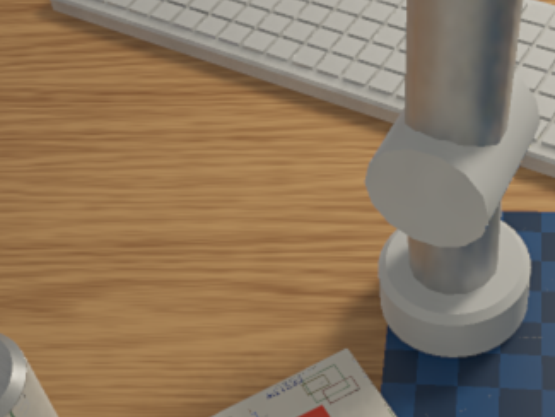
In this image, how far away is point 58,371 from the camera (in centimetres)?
58.1

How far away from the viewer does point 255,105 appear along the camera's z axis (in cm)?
70.5

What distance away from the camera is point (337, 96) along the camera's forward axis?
68.6cm

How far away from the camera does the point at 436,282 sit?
53.4cm

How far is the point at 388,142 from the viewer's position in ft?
1.56

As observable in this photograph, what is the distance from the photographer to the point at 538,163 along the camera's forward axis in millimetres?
626

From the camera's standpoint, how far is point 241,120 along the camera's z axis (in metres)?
0.70
